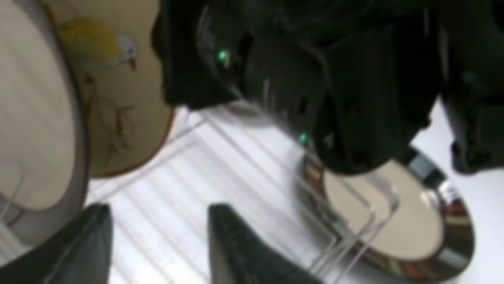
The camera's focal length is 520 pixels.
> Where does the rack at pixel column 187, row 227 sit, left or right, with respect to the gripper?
right
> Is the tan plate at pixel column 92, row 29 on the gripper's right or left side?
left
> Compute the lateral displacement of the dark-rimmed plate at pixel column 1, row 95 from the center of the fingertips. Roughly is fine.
left 0.12 metres
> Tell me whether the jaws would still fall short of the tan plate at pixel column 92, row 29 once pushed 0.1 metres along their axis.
yep
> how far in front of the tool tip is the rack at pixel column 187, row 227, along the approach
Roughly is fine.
0.19 metres
